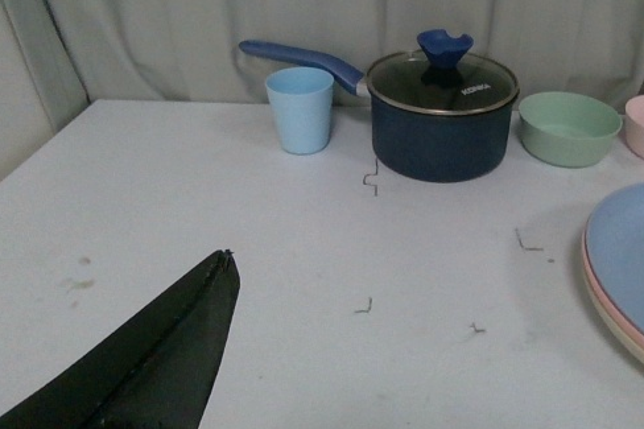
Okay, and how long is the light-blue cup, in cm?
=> 10.3
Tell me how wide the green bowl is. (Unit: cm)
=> 10.9
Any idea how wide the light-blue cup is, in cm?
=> 6.5
